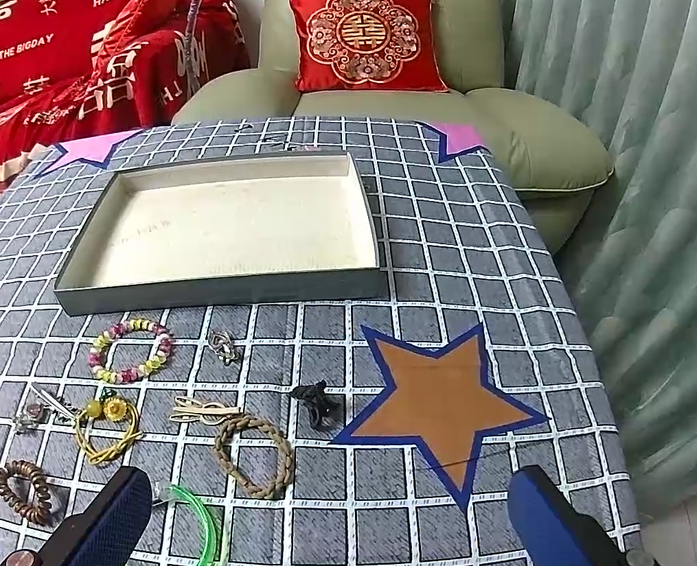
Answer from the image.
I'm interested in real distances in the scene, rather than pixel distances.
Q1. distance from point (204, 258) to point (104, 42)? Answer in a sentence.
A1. The real-world distance between point (204, 258) and point (104, 42) is approximately 112.2 centimeters.

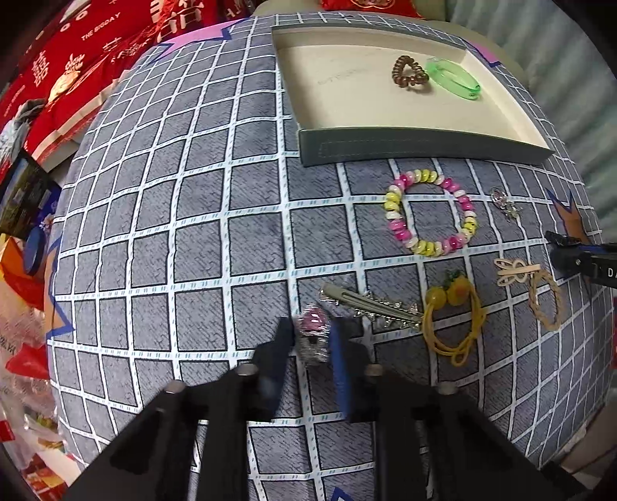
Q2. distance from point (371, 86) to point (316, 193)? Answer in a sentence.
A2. The real-world distance between point (371, 86) and point (316, 193) is approximately 13.8 centimeters.

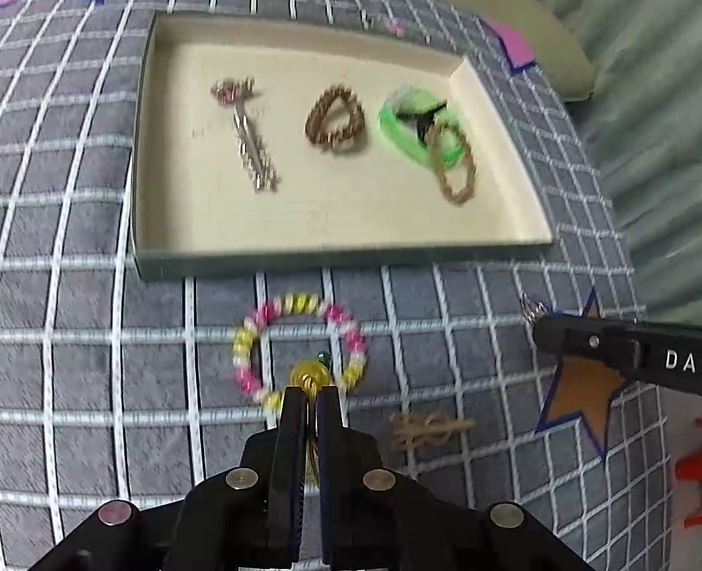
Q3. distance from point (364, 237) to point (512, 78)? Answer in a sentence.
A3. The real-world distance between point (364, 237) and point (512, 78) is approximately 35.8 centimeters.

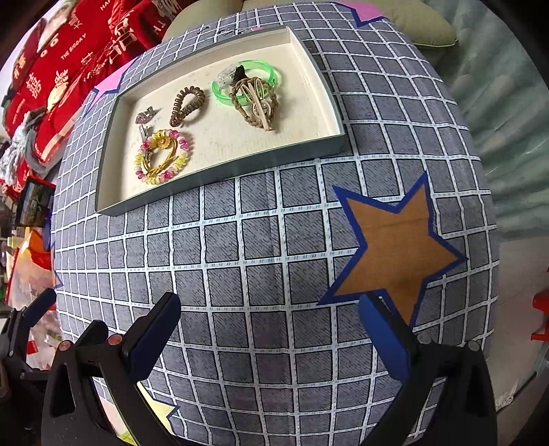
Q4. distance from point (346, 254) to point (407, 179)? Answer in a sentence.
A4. The real-world distance between point (346, 254) and point (407, 179) is approximately 9.8 centimeters.

